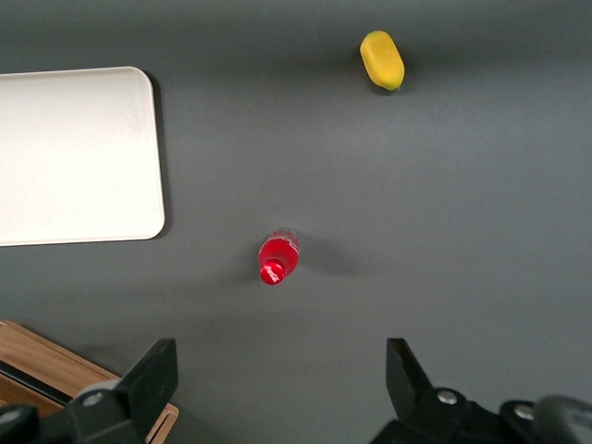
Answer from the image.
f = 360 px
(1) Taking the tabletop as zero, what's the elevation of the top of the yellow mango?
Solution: 5.0 cm
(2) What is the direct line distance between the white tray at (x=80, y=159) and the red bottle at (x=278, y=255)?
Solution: 38.6 cm
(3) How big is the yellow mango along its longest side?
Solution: 8.6 cm
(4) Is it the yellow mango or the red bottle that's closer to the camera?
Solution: the red bottle
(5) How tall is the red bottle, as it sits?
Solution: 18.8 cm
